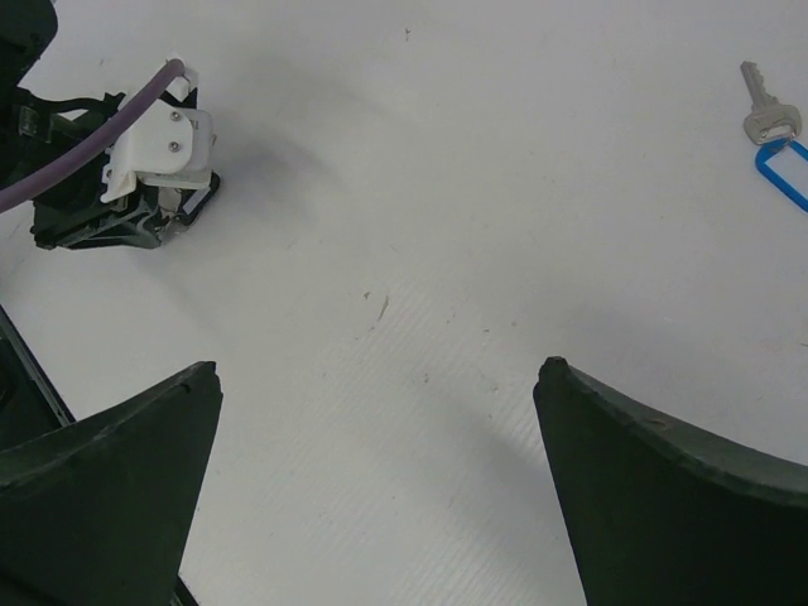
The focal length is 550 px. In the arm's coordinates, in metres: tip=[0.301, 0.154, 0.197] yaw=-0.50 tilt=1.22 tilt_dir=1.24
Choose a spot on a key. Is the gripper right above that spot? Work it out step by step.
Key: at (773, 120)
Where the gripper would land: (514, 426)
Error right in the image ≈ 0.152 m
Error up in the image ≈ 0.156 m
Image right, in the arm's axes = (cos(yaw), sin(yaw)) = (cos(-0.50), sin(-0.50)) = (0.878, -0.479)
Image up, in the arm's axes = (-sin(yaw), cos(yaw)) = (0.479, 0.878)
Move = error right × image right + error up × image up = 0.152 × (0.878, -0.479) + 0.156 × (0.479, 0.878) = (0.208, 0.064) m
New position = tip + move = (0.301, 0.154) + (0.208, 0.064) = (0.509, 0.218) m
Length of the move = √(0.208² + 0.064²) = 0.218 m
Lined up (within 0.02 m)? 0.218 ≥ 0.02, so no
